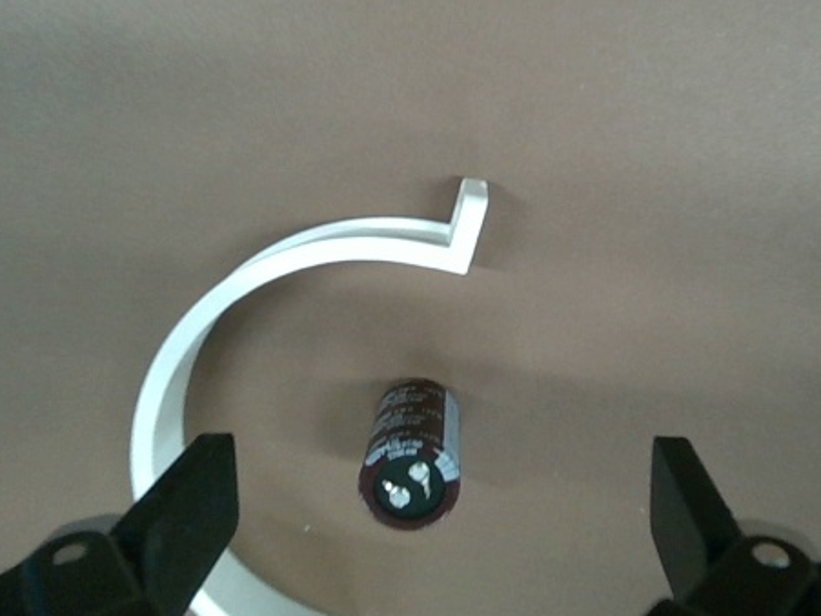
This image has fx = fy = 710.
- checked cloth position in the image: not visible
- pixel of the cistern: not in this picture
